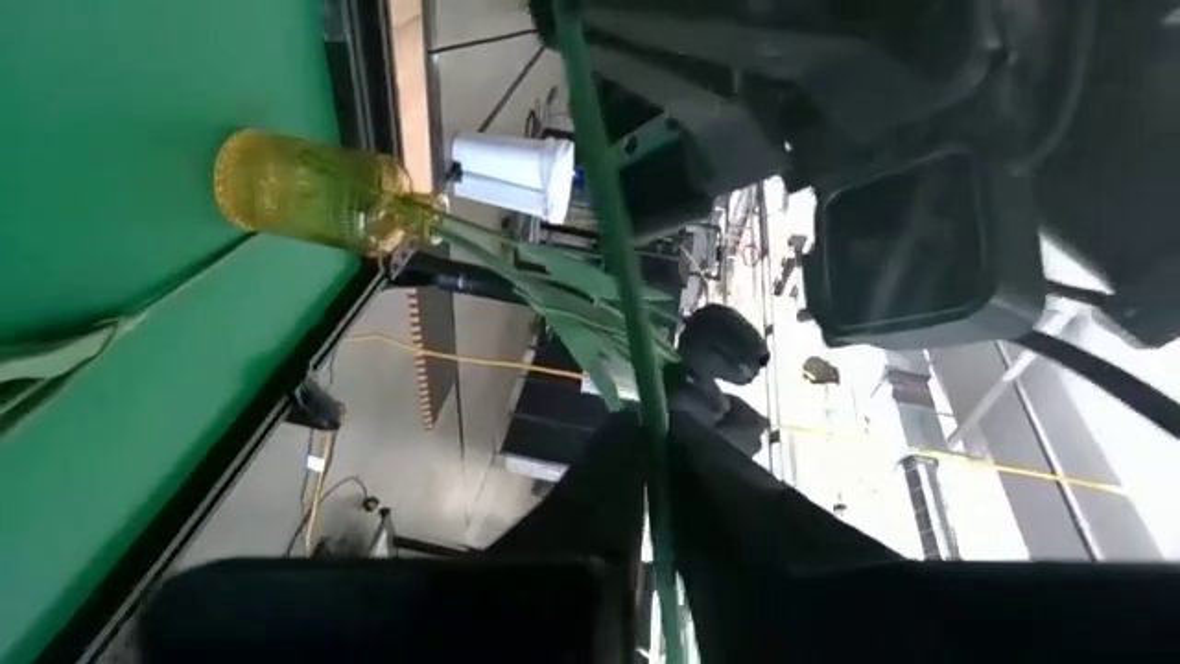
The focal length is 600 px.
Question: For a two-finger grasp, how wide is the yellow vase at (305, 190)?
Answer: about 2.3 inches

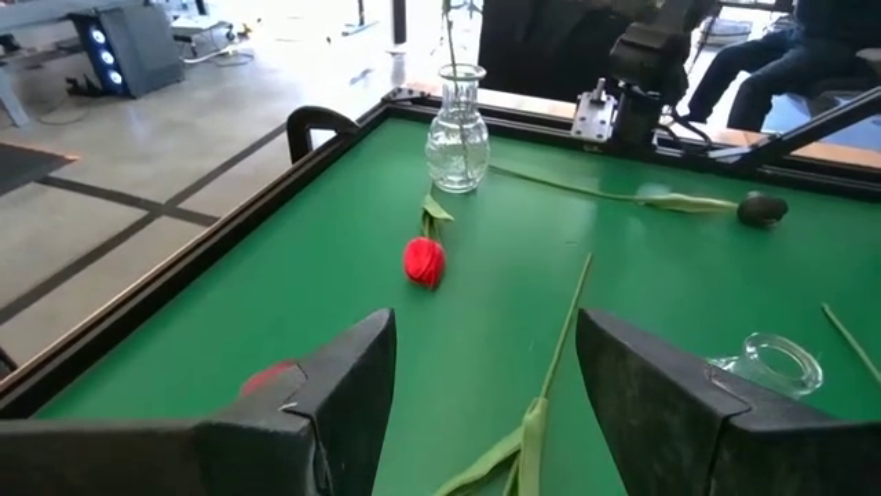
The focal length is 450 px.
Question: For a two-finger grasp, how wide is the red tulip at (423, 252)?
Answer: about 1.5 inches

